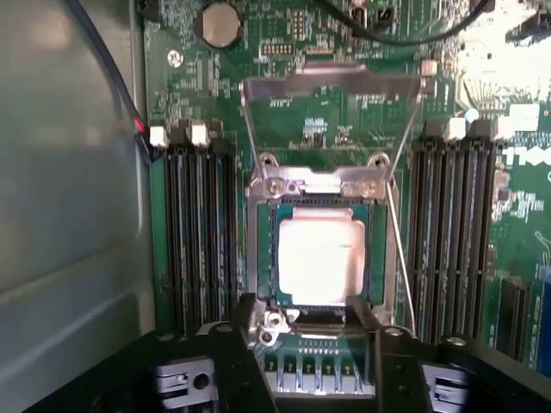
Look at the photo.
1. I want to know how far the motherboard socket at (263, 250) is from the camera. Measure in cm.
Roughly 18 centimetres from the viewpoint.
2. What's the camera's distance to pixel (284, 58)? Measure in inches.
It's roughly 7 inches from the lens.
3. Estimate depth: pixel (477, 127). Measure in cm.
Roughly 15 centimetres.
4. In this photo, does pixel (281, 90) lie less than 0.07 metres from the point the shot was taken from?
no
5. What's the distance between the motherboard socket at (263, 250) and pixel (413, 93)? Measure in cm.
I get 10 centimetres.
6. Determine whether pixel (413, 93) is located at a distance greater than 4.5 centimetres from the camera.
yes
